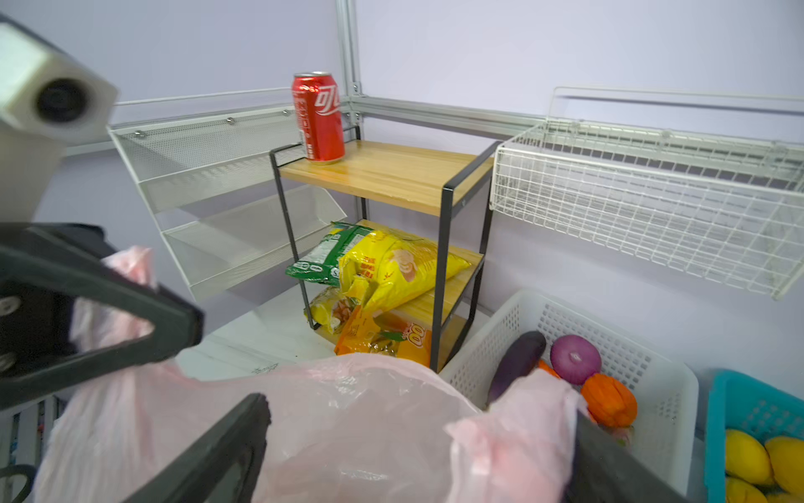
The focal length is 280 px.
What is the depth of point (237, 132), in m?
0.555
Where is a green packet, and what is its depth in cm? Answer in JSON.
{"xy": [316, 268], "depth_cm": 48.1}
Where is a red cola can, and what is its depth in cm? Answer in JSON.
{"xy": [316, 100], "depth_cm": 38.6}
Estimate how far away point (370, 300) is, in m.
0.339
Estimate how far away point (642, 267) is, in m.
0.437
